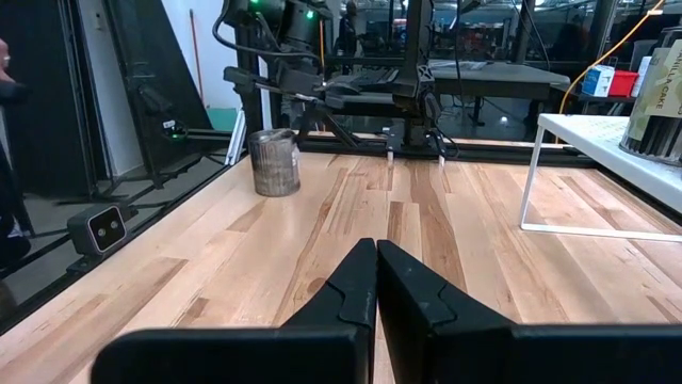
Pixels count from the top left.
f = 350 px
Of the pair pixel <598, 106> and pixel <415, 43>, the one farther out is pixel <598, 106>.
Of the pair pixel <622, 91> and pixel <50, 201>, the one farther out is pixel <50, 201>.
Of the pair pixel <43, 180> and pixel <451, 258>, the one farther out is pixel <43, 180>.
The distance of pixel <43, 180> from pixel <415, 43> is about 2.92 meters.
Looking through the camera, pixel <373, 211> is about 0.52 meters away.
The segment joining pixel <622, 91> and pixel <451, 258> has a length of 2.11 meters.
